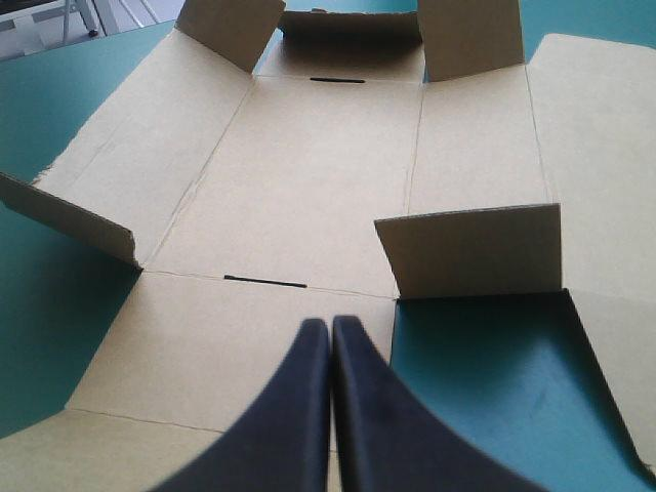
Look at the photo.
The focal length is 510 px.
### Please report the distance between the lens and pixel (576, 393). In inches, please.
roughly 11.0 inches

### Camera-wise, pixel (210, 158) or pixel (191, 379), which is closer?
pixel (191, 379)

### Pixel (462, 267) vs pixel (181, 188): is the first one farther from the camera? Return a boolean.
false

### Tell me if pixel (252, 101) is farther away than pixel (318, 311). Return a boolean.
true

